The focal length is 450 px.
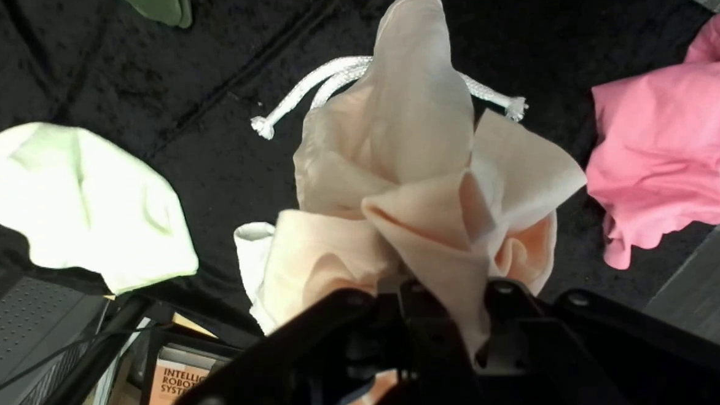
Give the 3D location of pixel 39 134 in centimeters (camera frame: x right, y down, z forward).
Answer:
(-32.5, -6.8, 45.3)

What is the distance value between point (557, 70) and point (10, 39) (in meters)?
0.565

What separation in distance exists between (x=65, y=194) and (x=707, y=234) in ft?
2.392

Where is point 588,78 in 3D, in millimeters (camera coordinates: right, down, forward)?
(240, -130, 478)

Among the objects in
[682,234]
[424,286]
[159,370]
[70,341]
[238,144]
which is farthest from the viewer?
[70,341]

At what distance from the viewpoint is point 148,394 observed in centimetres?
109.4

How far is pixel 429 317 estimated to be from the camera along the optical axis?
0.106 m

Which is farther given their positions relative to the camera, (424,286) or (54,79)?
(54,79)

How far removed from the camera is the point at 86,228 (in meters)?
0.493

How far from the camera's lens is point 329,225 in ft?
0.519

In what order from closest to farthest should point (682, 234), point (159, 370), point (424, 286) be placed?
point (424, 286)
point (682, 234)
point (159, 370)

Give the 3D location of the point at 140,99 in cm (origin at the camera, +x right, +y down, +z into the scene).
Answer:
(-23.7, -11.2, 48.5)

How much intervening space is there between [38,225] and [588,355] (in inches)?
23.17

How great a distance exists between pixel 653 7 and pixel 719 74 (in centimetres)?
9.1

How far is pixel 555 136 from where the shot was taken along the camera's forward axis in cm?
50.1

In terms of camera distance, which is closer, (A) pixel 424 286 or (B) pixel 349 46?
(A) pixel 424 286

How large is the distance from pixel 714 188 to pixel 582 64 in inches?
7.40

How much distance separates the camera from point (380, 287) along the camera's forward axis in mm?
141

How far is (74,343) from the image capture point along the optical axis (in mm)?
1234

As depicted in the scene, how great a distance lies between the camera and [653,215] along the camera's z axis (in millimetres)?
459

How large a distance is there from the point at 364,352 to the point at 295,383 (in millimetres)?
30

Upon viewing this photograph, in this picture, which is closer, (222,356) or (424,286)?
(424,286)

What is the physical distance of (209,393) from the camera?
8.5 centimetres
